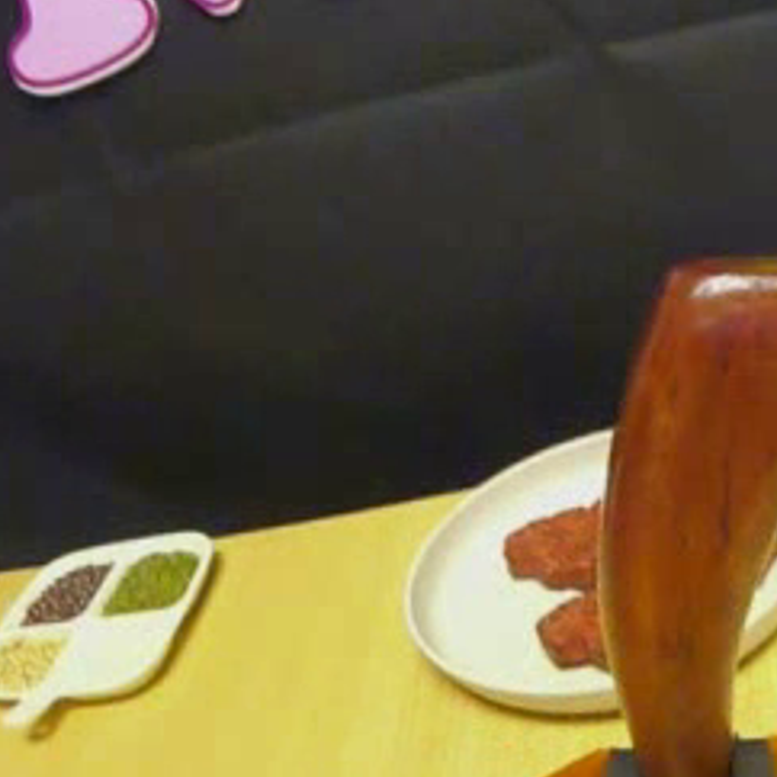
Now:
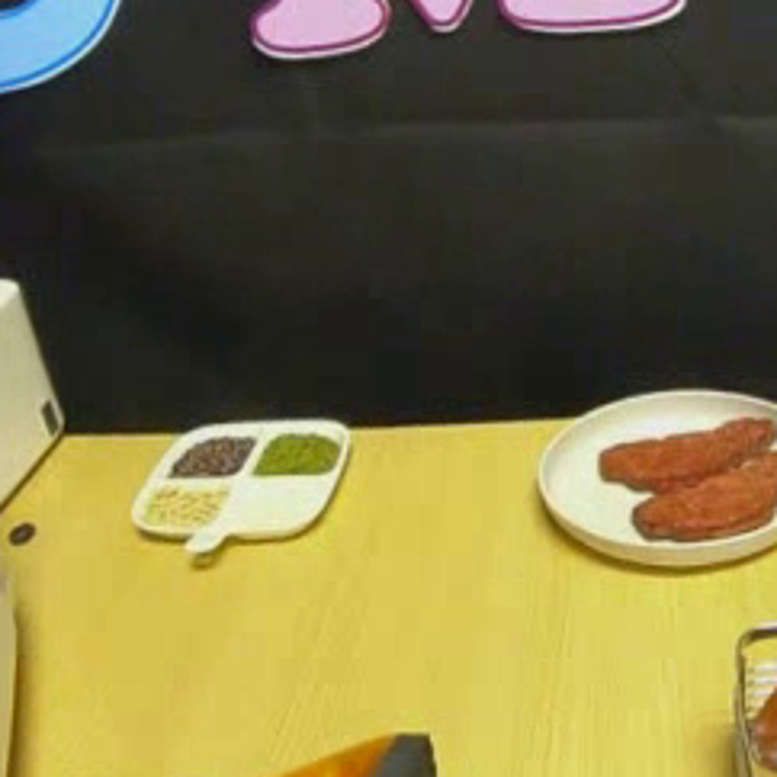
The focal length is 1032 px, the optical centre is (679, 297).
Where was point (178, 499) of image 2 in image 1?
[21, 653]
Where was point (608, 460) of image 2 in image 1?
[515, 547]
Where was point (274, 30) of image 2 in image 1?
[33, 62]
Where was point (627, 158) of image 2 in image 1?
[501, 125]
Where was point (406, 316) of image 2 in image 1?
[286, 379]
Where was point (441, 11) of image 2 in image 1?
out of view
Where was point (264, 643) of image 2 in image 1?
out of view
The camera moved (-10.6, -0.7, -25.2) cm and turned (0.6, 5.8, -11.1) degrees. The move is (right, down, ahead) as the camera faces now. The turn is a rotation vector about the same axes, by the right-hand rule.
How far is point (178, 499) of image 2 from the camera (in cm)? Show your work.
Match in image 1: (21, 653)
Lens distortion: too large to triangulate
Depth ≈ 70.4 cm
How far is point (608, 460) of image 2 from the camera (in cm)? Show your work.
Match in image 1: (515, 547)
Lens distortion: too large to triangulate
Depth ≈ 74.7 cm
